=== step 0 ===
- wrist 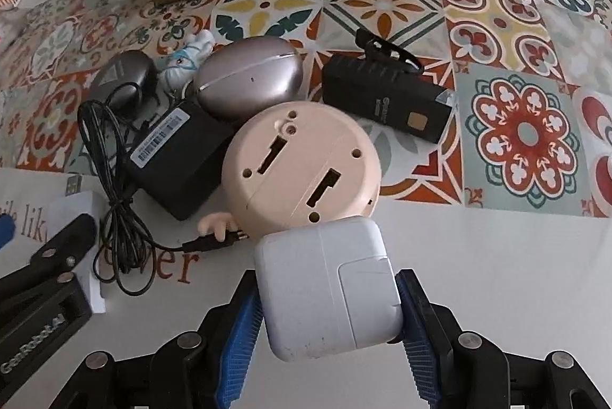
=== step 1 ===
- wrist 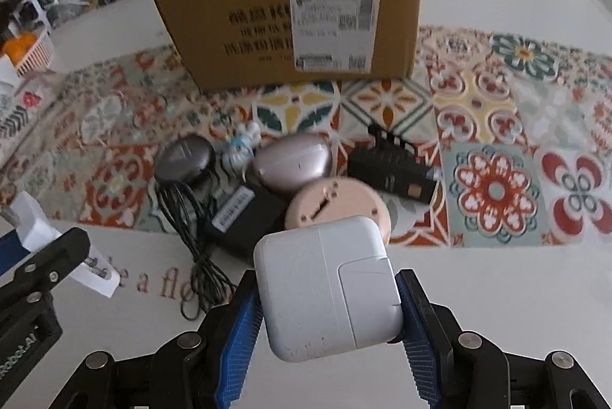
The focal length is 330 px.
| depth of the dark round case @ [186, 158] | 10.6 inches |
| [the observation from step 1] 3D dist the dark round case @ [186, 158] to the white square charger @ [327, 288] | 8.6 inches |
